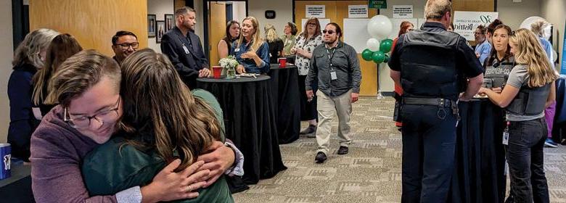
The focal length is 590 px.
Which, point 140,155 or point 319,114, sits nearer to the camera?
point 140,155

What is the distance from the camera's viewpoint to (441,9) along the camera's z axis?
337 cm

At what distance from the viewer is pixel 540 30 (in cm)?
607

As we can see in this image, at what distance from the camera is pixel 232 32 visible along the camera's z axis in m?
6.83

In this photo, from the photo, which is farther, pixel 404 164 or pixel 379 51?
pixel 379 51

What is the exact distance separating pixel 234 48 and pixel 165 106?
481cm

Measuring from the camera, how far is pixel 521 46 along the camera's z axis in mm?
3553

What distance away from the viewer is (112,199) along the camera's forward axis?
4.63 feet

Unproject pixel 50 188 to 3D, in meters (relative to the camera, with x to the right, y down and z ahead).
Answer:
(-0.54, 0.20, 1.38)

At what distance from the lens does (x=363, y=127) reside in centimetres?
790

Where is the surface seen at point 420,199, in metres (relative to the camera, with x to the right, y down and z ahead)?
(0.83, 0.59, 3.54)

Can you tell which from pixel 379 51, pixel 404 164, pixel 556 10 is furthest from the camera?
pixel 379 51

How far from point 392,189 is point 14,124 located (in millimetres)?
2877

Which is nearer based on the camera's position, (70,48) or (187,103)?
(187,103)

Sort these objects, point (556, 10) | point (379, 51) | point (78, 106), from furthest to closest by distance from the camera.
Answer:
point (379, 51) > point (556, 10) > point (78, 106)

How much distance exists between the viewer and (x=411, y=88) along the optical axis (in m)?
3.43

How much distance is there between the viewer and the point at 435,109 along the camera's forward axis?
335 centimetres

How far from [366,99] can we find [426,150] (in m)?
7.99

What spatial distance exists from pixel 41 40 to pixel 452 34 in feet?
7.64

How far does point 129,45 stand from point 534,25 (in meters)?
4.11

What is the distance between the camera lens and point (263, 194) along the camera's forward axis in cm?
467

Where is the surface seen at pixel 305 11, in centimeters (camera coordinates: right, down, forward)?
(45, -182, 1196)

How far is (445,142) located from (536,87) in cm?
67
